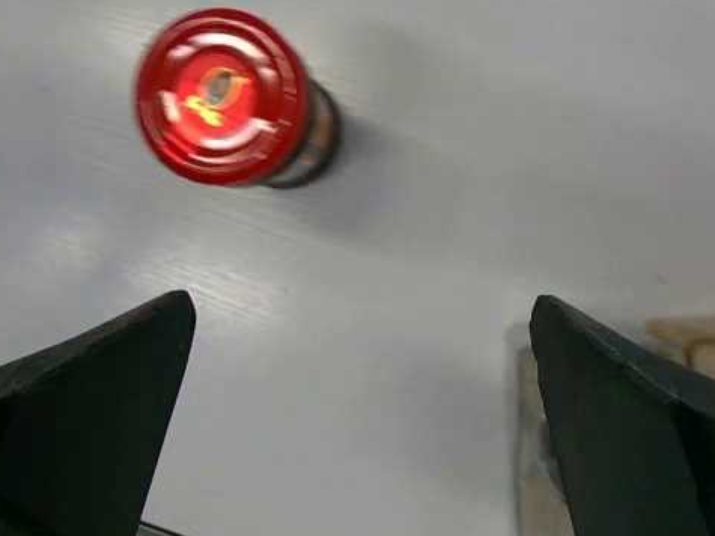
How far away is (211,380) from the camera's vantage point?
0.371 metres

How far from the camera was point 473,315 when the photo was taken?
350 mm

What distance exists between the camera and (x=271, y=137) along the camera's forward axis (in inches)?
8.47

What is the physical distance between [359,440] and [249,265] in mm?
125

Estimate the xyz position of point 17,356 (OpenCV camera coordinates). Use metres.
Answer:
(-0.214, 0.055, 0.381)

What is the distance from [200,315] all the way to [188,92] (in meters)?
0.181

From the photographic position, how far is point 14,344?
380 millimetres

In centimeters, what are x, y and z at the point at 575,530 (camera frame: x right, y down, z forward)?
(4.3, 5.1, 11.7)

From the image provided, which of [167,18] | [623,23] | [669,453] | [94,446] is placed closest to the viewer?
[669,453]

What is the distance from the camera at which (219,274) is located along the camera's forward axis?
0.362m

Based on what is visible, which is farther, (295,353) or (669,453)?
(295,353)

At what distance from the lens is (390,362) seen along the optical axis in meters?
0.359

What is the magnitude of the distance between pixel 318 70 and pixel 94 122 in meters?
0.139

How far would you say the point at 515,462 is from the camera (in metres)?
0.360

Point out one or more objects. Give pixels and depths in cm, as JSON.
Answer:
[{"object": "red-capped bottle", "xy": [222, 98], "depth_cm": 21.3}]

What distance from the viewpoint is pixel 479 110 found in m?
0.334

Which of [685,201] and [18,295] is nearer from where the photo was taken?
[685,201]

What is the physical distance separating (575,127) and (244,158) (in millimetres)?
206
